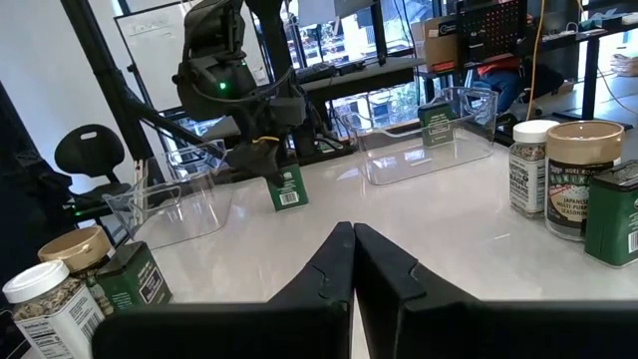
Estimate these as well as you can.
> Looking down from my wrist, is the dark green box near (132, 280) off to my left?
Yes.
> Report the distance the dark green box near (132, 280) lies ahead of the fingertips along the gripper's heading.
16.9 cm.
> You're trying to reach the tan-lidded jar near (583, 141). Move left or right?
Right.
> Teleop check — nudging the hand 40 cm forward, would it still be short of the tan-lidded jar near (583, 141)?
No.
